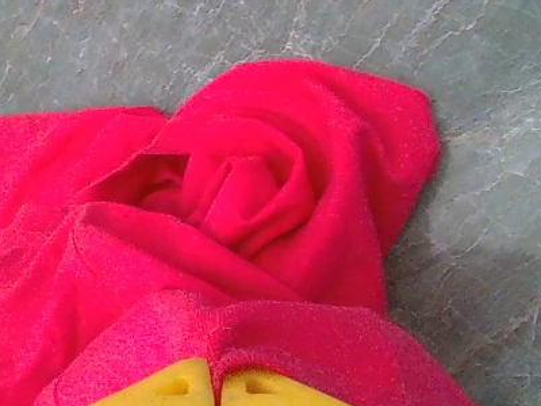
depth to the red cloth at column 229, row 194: 9.1 in
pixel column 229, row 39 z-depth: 11.4 in
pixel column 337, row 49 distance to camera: 10.1 in
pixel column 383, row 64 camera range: 9.6 in
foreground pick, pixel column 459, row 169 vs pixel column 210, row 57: pixel column 459, row 169
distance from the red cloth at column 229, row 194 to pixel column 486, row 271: 4.3 in
